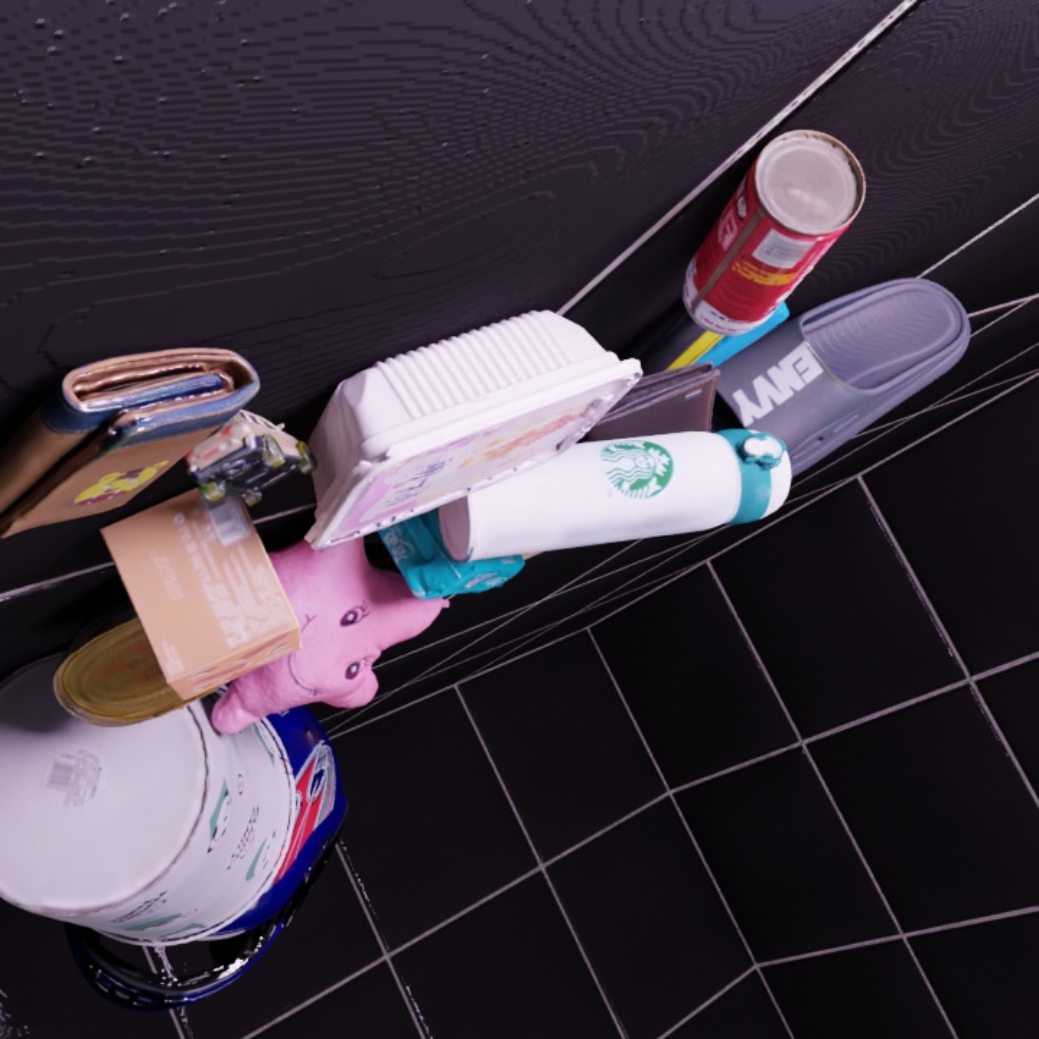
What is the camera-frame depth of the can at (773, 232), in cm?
67.1
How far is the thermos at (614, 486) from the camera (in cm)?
83.8
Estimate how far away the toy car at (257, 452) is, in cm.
64.4
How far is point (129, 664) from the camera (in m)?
0.82
